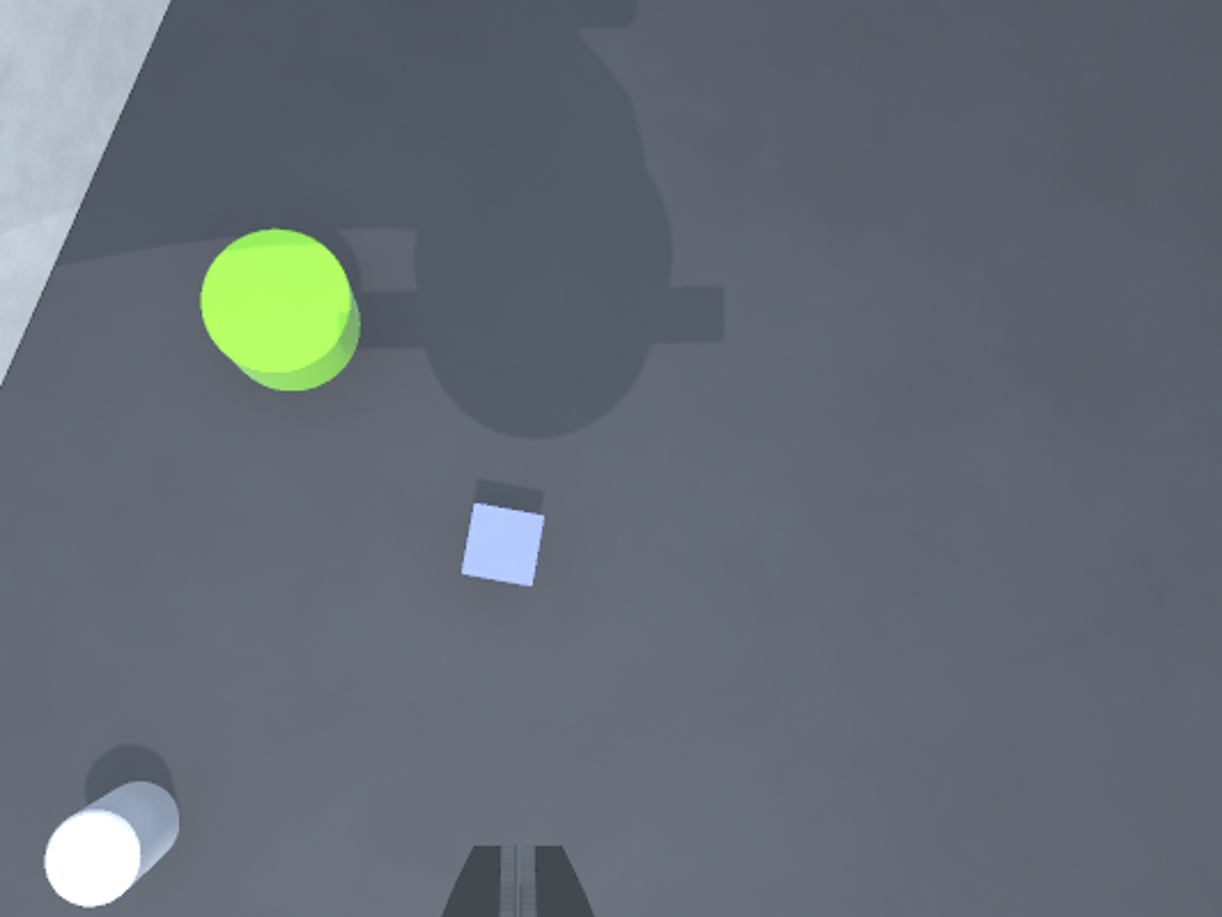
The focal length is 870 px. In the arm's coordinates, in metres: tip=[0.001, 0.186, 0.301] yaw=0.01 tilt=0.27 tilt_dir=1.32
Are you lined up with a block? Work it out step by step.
Block: at (501, 545)
Where the gripper would land: (477, 679)
Gap right in the picture ≈ 0.009 m
Gap up in the picture ≈ 0.054 m
Picture right, in the arm's axes = (cos(yaw), sin(yaw)) = (cos(0.01), sin(0.01)) = (1.000, 0.010)
Picture up, in the arm's axes = (-sin(yaw), cos(yaw)) = (-0.010, 1.000)
Move = gap right × picture right + gap up × picture up = 0.009 × (1.000, 0.010) + 0.054 × (-0.010, 1.000) = (0.008, 0.054) m
New position = tip + move = (0.001, 0.186) + (0.008, 0.054) = (0.009, 0.240) m
Length of the move = √(0.008² + 0.054²) = 0.055 m
Lined up (within 0.02 m)? 0.055 ≥ 0.02, so no
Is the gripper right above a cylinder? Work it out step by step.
Cylinder: at (111, 844)
Where the gripper would land: (477, 679)
Gap right in the picture ≈ -0.126 m
Gap up in the picture ≈ -0.049 m
Picture right, in the arm's axes = (cos(yaw), sin(yaw)) = (cos(0.01), sin(0.01)) = (1.000, 0.010)
Picture up, in the arm's axes = (-sin(yaw), cos(yaw)) = (-0.010, 1.000)
Move = gap right × picture right + gap up × picture up = -0.126 × (1.000, 0.010) + (-0.049) × (-0.010, 1.000) = (-0.126, -0.050) m
New position = tip + move = (0.001, 0.186) + (-0.126, -0.050) = (-0.125, 0.136) m
Length of the move = √((-0.126)² + (-0.050)²) = 0.136 m
Lined up (within 0.02 m)? 0.136 ≥ 0.02, so no
